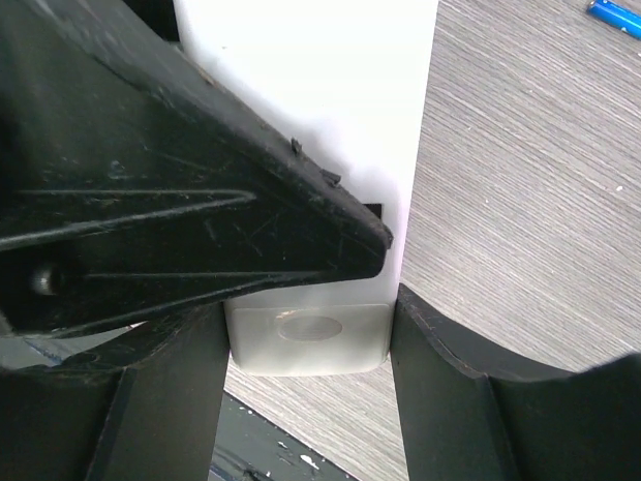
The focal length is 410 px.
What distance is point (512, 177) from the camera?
0.944ft

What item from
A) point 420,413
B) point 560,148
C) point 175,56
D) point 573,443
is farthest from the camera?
point 560,148

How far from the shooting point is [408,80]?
86mm

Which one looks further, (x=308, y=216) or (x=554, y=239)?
(x=554, y=239)

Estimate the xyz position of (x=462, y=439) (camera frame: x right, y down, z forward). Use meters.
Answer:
(0.025, 0.035, 0.071)

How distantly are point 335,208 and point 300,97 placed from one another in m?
0.025

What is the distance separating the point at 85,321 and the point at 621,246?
1.091ft

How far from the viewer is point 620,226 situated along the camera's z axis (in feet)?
0.934

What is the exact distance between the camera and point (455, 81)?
0.286m

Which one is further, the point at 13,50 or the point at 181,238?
the point at 181,238

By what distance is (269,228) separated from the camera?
8.4cm

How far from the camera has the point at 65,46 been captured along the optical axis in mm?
62

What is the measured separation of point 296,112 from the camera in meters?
0.088

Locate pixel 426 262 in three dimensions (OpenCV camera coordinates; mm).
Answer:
(78, 16, 298)

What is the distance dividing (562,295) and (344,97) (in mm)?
275

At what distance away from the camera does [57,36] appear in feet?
0.199

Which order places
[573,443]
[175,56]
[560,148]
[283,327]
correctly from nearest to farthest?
[573,443]
[175,56]
[283,327]
[560,148]

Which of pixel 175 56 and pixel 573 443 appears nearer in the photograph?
pixel 573 443

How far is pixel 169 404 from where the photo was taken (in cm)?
8.1

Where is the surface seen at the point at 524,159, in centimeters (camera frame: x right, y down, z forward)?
(14.5, -5.7, 28.6)

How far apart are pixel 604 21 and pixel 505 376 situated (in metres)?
0.315

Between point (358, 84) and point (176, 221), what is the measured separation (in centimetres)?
4.8
